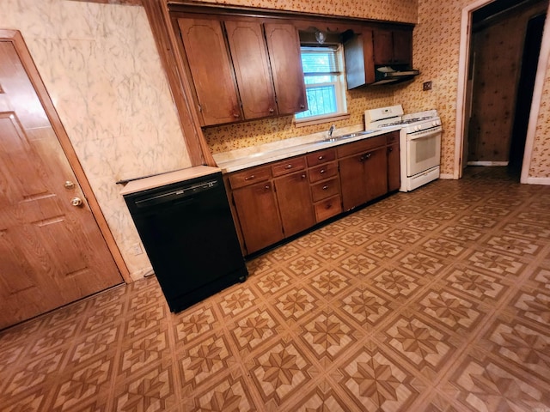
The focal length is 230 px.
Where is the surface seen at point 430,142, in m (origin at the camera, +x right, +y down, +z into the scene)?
(2.19, -0.89, 3.16)

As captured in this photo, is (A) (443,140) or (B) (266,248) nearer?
(B) (266,248)

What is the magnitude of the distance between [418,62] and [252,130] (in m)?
2.79

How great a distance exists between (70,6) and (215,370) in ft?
8.87

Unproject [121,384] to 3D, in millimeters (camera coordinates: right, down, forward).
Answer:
(-844, 982, 1239)

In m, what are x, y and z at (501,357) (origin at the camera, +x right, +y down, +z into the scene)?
(1.04, 0.69, 1.03)

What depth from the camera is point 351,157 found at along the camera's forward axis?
264 centimetres

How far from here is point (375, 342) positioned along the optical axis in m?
1.20

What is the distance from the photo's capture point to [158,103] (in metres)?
2.05

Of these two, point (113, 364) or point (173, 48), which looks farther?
point (173, 48)

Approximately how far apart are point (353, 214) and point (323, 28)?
217cm

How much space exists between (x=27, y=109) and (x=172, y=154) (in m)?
1.02

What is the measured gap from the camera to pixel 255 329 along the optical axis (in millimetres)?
1425

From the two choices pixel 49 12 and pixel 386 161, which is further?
pixel 386 161

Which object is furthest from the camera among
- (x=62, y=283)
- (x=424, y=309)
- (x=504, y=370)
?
(x=62, y=283)

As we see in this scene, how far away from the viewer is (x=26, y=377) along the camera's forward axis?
140 centimetres

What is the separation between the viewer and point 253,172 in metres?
2.04

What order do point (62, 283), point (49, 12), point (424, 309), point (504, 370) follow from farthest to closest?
point (62, 283) → point (49, 12) → point (424, 309) → point (504, 370)

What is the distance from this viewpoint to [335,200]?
2629 mm

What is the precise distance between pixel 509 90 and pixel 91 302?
5.83 metres

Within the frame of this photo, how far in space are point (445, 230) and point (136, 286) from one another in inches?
117

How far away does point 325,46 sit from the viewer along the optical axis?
298 cm

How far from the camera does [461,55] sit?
289 cm
